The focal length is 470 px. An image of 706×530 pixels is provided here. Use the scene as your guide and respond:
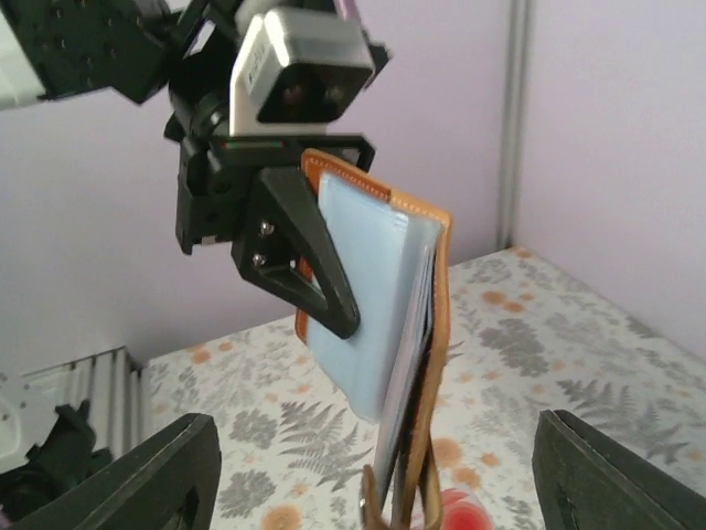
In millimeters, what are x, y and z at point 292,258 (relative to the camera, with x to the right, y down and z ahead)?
(-30, -3, 242)

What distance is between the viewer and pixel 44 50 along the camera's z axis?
9.92 inches

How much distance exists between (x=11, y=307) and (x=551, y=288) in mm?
830

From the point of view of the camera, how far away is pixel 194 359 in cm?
73.4

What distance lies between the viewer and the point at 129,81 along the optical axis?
0.848ft

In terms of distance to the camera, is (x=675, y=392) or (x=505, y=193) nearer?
(x=675, y=392)

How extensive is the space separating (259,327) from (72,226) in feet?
1.003

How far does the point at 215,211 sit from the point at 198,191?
0.012m

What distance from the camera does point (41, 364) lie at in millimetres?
733

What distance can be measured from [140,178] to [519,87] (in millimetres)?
621

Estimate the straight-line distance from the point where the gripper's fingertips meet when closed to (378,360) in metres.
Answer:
0.102

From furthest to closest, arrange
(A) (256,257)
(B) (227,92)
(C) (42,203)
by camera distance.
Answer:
1. (C) (42,203)
2. (B) (227,92)
3. (A) (256,257)

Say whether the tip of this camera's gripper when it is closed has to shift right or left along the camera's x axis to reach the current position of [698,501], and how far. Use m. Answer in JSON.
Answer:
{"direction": "right", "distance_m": 0.038}

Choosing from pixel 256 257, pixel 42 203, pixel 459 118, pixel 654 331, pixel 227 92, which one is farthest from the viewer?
pixel 459 118

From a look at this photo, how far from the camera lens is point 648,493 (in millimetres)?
59

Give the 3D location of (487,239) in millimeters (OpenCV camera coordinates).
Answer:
(271, -52, 948)

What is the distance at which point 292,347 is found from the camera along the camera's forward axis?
2.410 ft

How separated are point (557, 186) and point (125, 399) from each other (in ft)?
2.484

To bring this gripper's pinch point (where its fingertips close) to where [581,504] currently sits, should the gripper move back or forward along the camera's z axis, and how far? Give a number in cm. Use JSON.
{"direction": "back", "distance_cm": 1.9}

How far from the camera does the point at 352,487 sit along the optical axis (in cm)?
52.0

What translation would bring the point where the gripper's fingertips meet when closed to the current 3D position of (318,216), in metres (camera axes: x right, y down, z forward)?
(-0.021, -0.056, 0.116)

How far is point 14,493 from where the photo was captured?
1.342ft

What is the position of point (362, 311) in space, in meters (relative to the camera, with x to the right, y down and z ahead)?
(0.004, 0.020, 0.200)

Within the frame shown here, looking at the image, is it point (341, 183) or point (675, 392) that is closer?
point (341, 183)

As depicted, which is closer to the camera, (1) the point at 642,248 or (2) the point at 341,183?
(2) the point at 341,183

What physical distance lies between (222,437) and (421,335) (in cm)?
51.8

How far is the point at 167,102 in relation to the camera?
631mm
